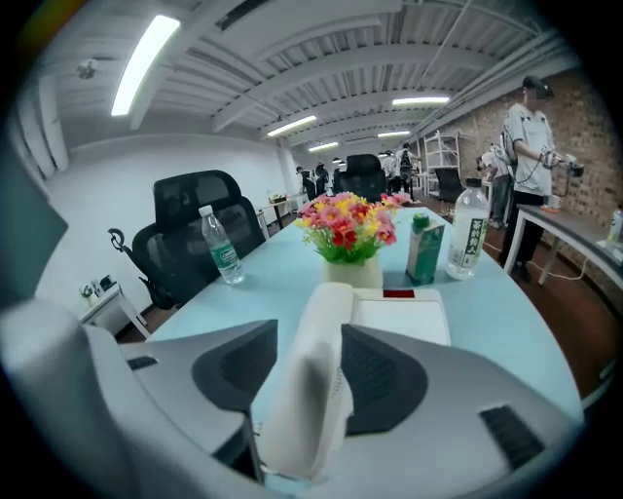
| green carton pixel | (422, 249) |
